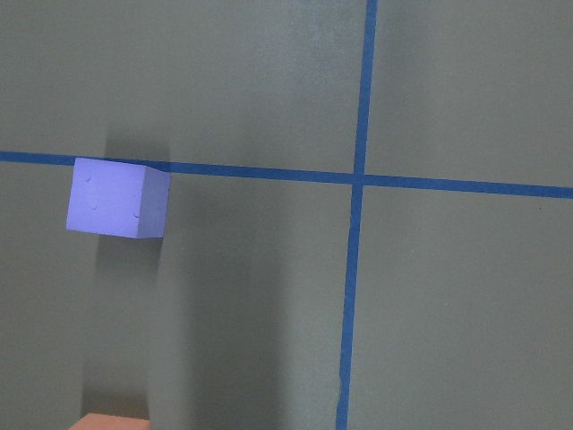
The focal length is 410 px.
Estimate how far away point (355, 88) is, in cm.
39.0
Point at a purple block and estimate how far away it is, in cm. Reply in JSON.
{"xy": [118, 199], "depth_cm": 34.0}
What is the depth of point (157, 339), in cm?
39.3
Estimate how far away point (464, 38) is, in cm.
38.5
